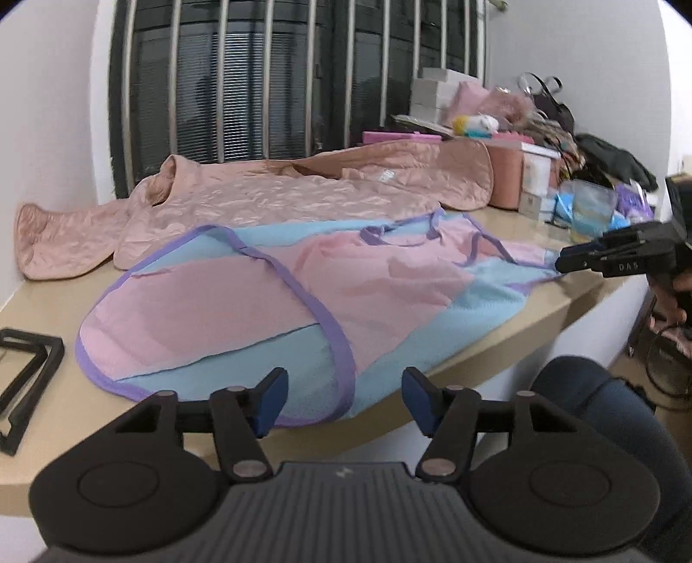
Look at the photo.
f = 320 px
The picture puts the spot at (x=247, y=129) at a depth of 846 mm.
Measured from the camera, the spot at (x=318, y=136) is 1005 mm away.
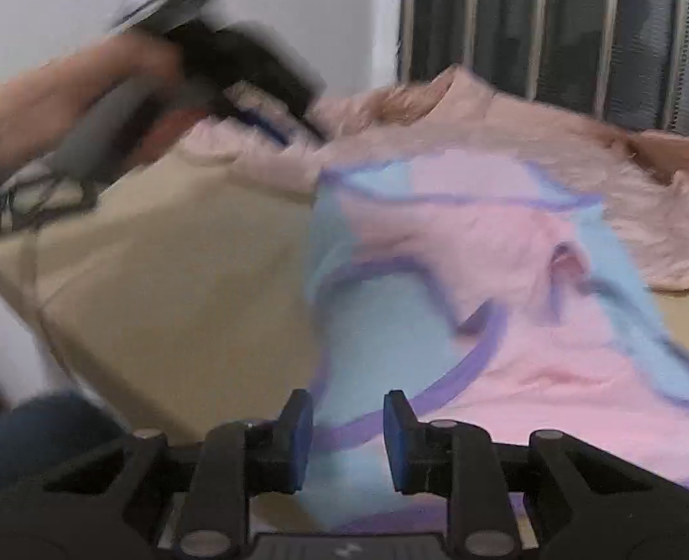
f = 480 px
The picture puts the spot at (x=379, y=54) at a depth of 1065 mm.
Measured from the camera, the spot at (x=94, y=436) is 305 mm away.
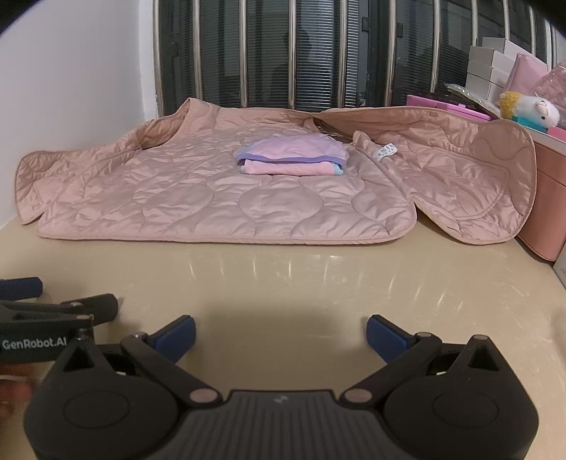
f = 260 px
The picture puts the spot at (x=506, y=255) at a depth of 219 mm.
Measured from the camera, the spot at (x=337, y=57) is 548 mm away.
